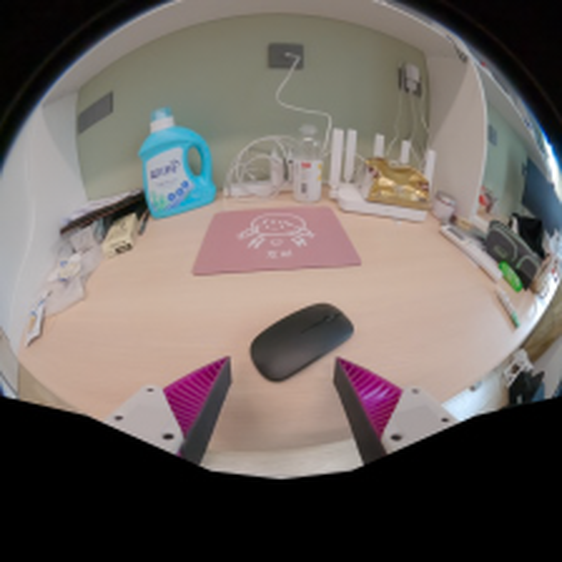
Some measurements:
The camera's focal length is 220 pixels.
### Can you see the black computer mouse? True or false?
true

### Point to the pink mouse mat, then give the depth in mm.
[277, 239], 372 millimeters

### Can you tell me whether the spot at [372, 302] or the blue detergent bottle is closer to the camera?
the spot at [372, 302]

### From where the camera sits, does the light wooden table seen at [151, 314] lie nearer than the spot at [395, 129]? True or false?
true

